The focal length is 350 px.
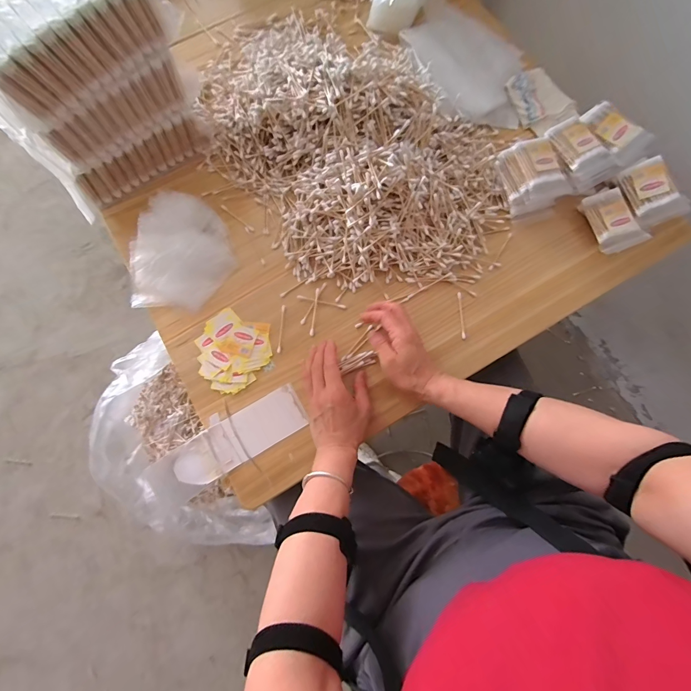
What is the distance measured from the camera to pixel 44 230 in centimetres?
115.4

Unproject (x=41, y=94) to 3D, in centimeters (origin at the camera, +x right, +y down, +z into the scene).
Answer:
(-33.1, -27.3, 38.2)

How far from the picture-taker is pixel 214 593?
90.0cm

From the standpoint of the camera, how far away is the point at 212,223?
1.707 feet

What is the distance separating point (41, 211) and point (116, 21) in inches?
42.33

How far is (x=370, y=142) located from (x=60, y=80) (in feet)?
1.200

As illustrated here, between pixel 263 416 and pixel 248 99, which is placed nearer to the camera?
pixel 263 416

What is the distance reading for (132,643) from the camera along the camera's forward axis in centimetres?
91.3

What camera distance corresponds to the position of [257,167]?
544 mm

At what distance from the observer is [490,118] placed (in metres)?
0.543

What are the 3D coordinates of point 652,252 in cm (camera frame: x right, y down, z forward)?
(40.1, -12.1, 45.8)

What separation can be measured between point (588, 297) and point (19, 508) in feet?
4.673

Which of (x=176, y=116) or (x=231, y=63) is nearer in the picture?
(x=176, y=116)

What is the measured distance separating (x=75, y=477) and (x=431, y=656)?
1101 millimetres

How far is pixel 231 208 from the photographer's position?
54.1 centimetres

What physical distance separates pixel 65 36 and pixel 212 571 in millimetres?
1050

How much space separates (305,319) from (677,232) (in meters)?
0.501

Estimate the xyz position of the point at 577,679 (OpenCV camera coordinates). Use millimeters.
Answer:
(117, 169, 177)

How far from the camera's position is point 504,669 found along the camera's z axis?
0.195 meters

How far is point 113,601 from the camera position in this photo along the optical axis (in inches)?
36.86

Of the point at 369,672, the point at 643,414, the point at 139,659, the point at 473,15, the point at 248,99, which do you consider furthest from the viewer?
the point at 139,659

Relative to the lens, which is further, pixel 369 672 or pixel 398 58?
pixel 398 58

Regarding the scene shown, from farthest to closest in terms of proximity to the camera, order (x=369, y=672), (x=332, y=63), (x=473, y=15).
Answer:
(x=473, y=15), (x=332, y=63), (x=369, y=672)
